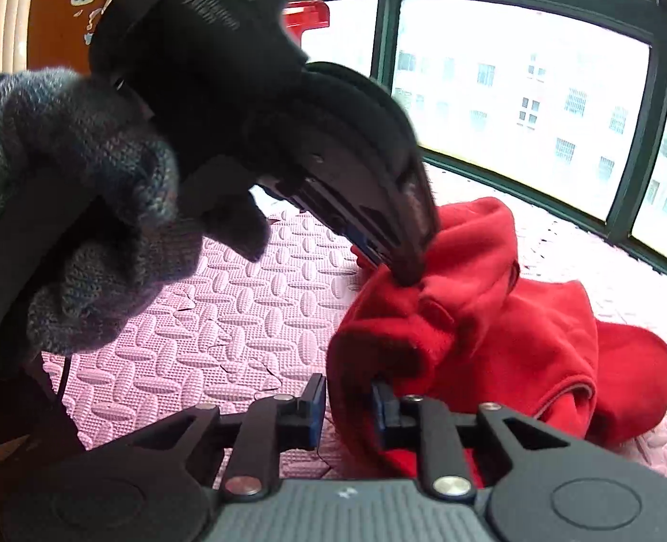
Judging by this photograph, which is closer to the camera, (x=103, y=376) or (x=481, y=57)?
(x=103, y=376)

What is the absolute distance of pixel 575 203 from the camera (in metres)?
0.59

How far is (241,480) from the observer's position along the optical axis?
0.06 metres

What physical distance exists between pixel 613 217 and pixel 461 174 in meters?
0.34

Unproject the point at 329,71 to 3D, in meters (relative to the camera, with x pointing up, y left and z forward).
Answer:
(0.054, 0.001, 0.085)

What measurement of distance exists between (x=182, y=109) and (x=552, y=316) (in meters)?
0.27

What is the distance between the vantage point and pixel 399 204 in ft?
0.38

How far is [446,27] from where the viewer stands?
0.64 metres

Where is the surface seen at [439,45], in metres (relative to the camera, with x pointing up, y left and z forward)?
(0.522, -0.235, 0.670)

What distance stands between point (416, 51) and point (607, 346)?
76.0cm

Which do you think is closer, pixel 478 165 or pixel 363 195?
pixel 363 195

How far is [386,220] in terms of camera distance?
0.13m

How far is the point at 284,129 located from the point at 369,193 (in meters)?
0.04

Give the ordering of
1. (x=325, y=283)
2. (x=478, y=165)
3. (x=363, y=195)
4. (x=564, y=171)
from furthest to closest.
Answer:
(x=478, y=165)
(x=564, y=171)
(x=325, y=283)
(x=363, y=195)

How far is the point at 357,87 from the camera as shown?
8.6cm

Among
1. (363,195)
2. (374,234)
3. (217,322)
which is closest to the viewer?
(363,195)

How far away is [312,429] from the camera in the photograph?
0.09 meters

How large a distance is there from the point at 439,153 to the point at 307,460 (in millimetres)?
758

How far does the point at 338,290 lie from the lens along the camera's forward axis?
333mm

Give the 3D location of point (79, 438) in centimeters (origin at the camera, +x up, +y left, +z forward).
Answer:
(-11.0, 17.7, 17.7)

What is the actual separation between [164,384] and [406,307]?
176 millimetres

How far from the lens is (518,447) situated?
60mm

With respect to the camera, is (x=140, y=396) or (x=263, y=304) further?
(x=263, y=304)
